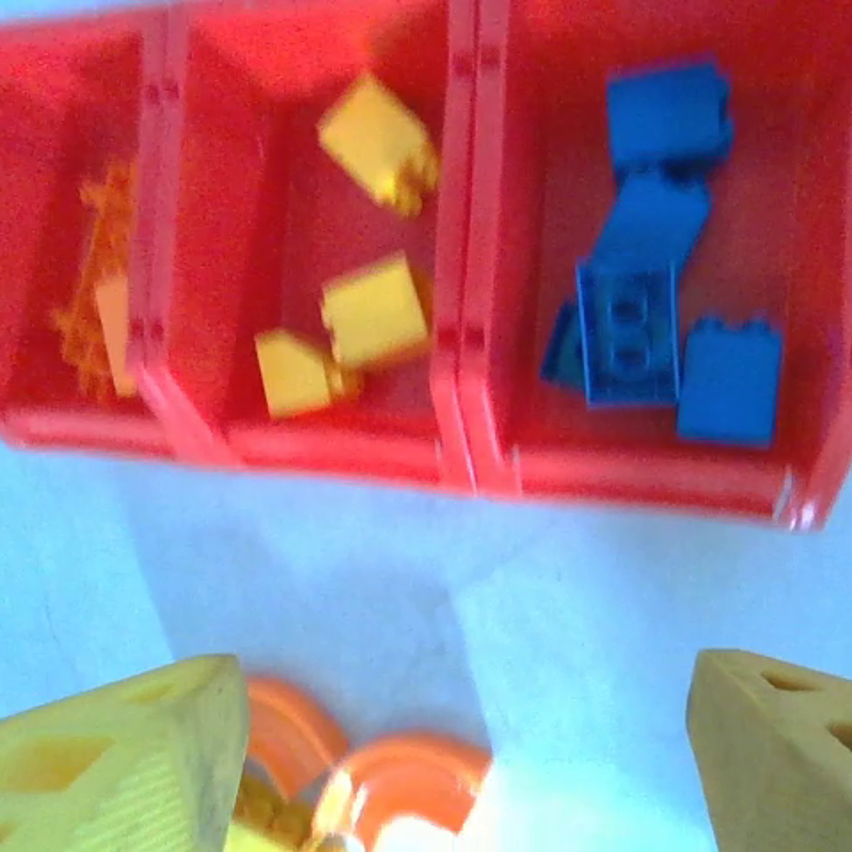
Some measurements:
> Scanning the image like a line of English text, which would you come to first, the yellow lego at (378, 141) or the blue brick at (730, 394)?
The yellow lego
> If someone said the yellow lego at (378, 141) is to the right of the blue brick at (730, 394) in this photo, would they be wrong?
Yes
